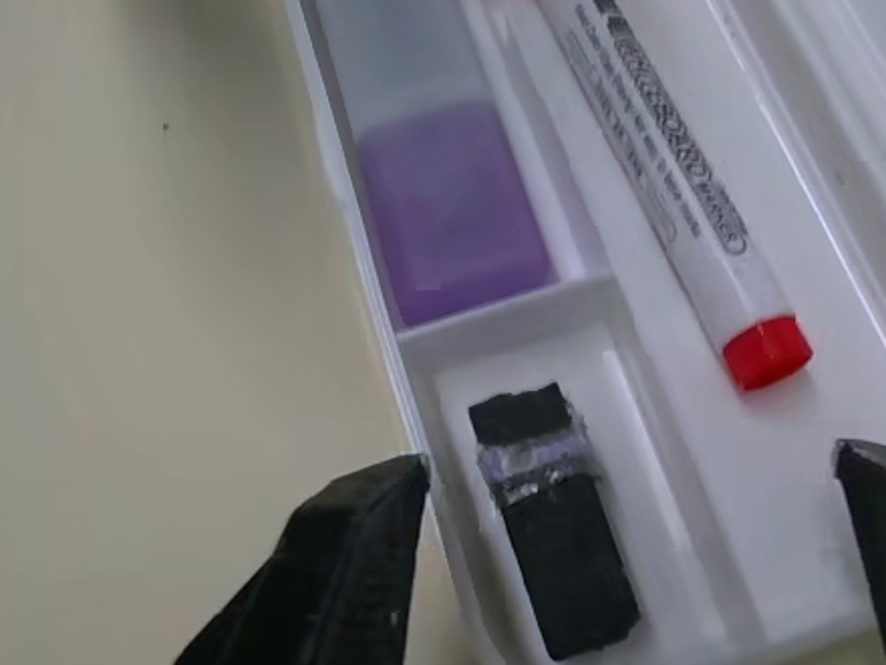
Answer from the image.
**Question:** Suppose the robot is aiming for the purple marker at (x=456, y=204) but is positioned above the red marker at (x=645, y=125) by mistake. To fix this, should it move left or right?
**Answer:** Left.

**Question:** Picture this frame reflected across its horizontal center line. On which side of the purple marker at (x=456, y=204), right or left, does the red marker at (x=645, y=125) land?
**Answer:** Right.

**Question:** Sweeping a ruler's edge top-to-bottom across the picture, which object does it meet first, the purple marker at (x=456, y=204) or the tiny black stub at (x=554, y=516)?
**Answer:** The purple marker.

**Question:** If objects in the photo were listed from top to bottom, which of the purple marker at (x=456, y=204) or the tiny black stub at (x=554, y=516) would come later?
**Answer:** The tiny black stub.

